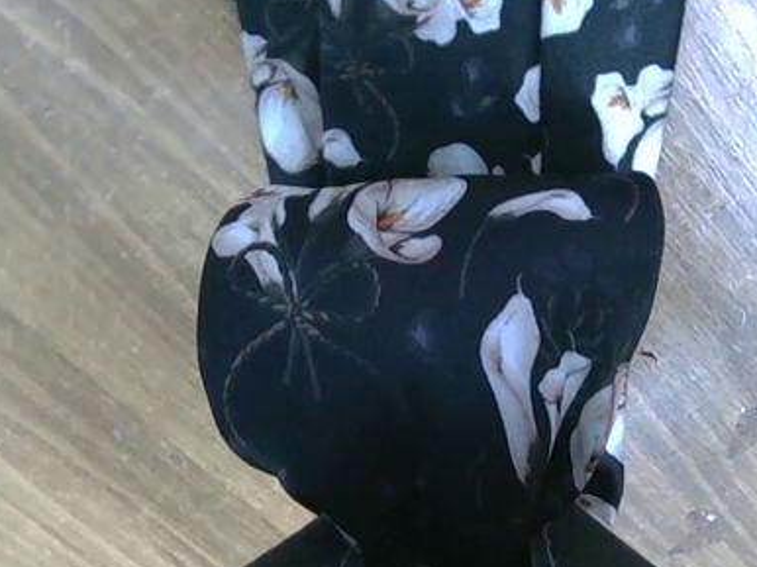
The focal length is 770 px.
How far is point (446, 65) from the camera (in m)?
0.113
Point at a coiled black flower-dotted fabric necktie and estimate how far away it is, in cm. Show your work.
Pixel: (426, 305)
Edge pixels: (209, 253), (658, 274)
Apparent span = √((658 − 209)² + (274 − 253)²) = 449 px
True span ≈ 5.7 cm
Depth = focal length × true span ÷ apparent span = 770 × 5.7 ÷ 449 = 9.8 cm
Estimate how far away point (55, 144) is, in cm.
13.5
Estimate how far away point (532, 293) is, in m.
0.091
